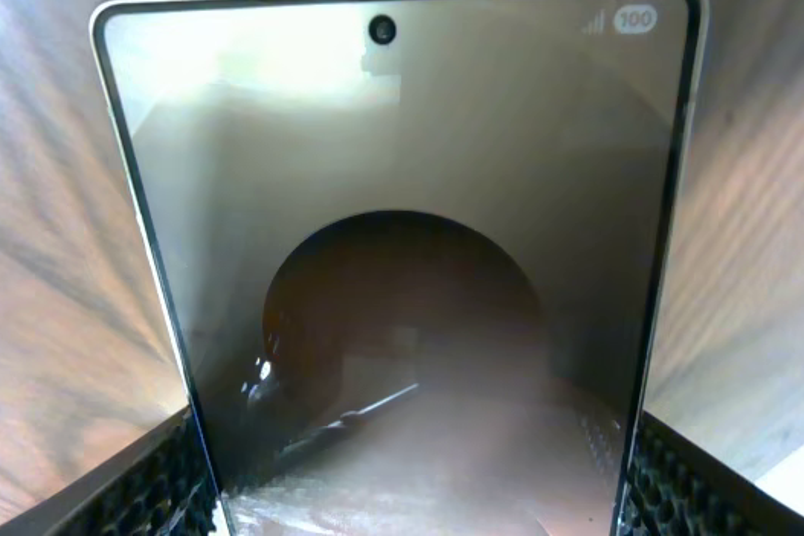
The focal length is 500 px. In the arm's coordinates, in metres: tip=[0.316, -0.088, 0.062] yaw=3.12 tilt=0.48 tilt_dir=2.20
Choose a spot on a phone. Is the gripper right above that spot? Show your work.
Phone: pixel (403, 145)
Where the gripper would land: (423, 437)
Error right in the image ≈ 0.004 m
Error up in the image ≈ 0.052 m
Image right, in the arm's axes = (cos(yaw), sin(yaw)) = (cos(3.12), sin(3.12)) = (-1.000, 0.022)
Image up, in the arm's axes = (-sin(yaw), cos(yaw)) = (-0.022, -1.000)
Move = error right · image right + error up · image up = 0.004 · (-1.000, 0.022) + 0.052 · (-0.022, -1.000) = (-0.005, -0.052) m
New position = tip + move = (0.316, -0.088) + (-0.005, -0.052) = (0.311, -0.140) m
Length of the move = √((-0.005)² + (-0.052)²) = 0.052 m
Lined up (within 0.02 m)? 0.052 ≥ 0.02, so no
